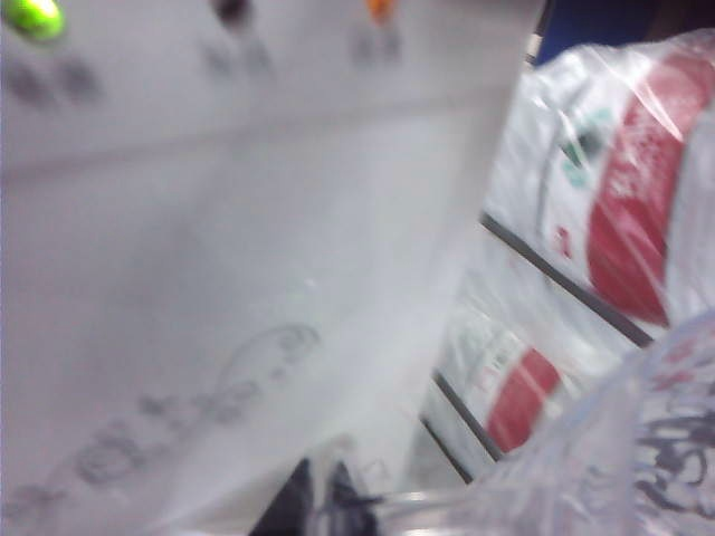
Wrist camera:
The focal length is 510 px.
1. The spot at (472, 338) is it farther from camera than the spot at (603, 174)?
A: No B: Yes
B: Yes
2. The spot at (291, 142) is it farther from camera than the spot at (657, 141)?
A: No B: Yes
A: No
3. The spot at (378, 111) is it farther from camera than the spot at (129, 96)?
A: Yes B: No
A: Yes
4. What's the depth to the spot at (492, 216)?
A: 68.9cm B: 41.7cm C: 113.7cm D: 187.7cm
B: 41.7cm
